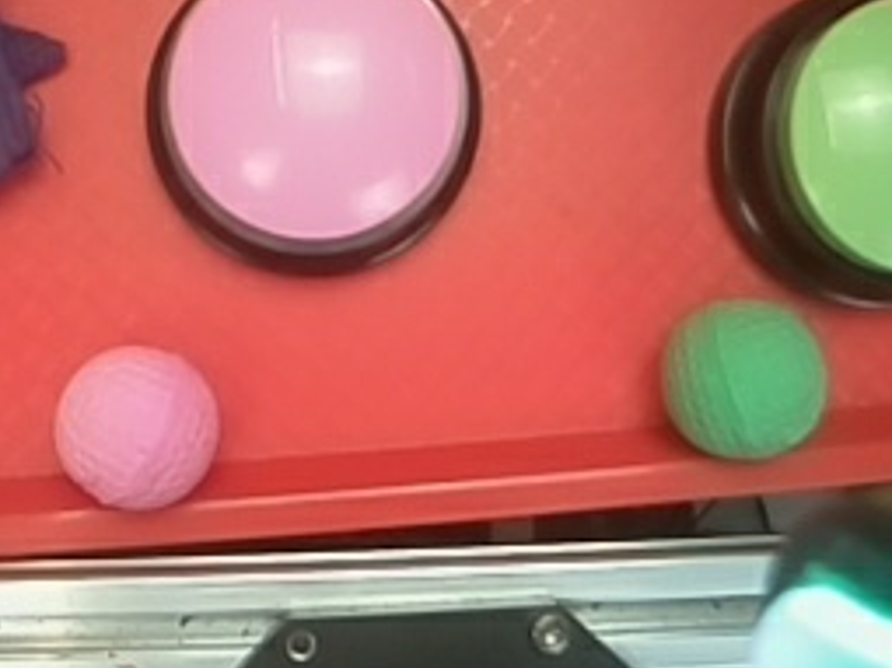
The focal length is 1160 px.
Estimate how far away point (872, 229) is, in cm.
28.3
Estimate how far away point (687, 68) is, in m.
0.32
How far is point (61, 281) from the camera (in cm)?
31.1
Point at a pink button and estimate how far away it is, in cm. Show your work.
Position in the image: (309, 96)
Edges: (155, 106), (473, 106)
Span in pixels = 473 - 155 = 318 px
Physical span ~ 7.9 cm
Depth = focal length * physical span / span in pixels = 1160 * 7.9 / 318 = 28.8 cm
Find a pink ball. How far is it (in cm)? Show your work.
Position in the image: (138, 431)
Edges: (136, 347), (136, 512)
Span in pixels = 512 - 347 = 165 px
Physical span ~ 4.1 cm
Depth = focal length * physical span / span in pixels = 1160 * 4.1 / 165 = 28.8 cm
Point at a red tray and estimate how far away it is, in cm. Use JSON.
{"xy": [421, 466], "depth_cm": 30.5}
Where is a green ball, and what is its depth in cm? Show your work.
Position in the image: (743, 379)
Edges: (662, 381), (827, 381)
Span in pixels = 827 - 662 = 165 px
Physical span ~ 4.0 cm
Depth = focal length * physical span / span in pixels = 1160 * 4.0 / 165 = 28.1 cm
